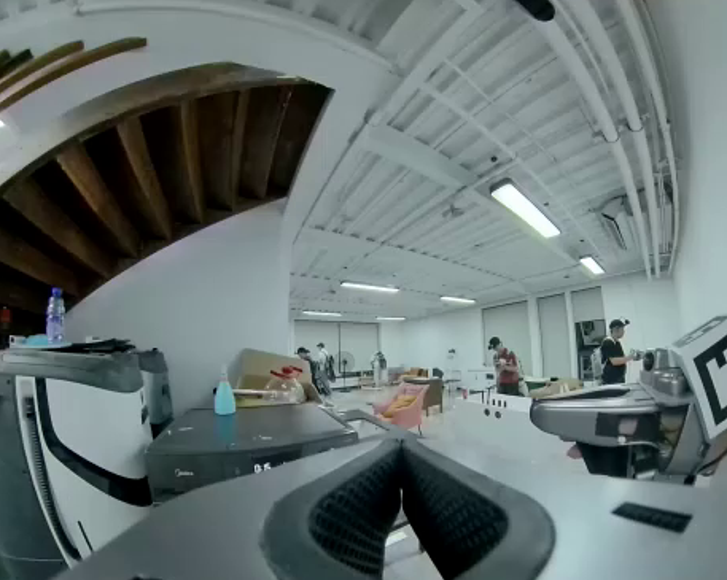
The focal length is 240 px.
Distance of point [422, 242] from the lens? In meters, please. Approximately 3.40 m.
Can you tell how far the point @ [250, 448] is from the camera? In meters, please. 0.51 m or so.
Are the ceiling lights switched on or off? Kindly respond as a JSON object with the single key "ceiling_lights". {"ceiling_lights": "on"}
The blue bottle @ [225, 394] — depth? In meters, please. Depth: 0.86 m.
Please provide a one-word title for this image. Workspace
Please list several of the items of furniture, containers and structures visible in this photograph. Staircase, bottles, pink armchair, dark appliance
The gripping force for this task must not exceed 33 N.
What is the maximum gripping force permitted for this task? The maximum permitted gripping force is 33 N.
